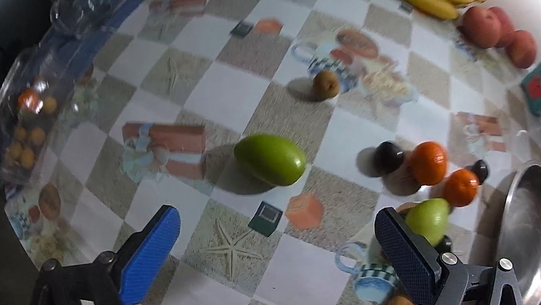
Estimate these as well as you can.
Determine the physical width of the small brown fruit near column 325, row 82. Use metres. 0.024m.
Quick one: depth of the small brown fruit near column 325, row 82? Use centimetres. 19.8cm.
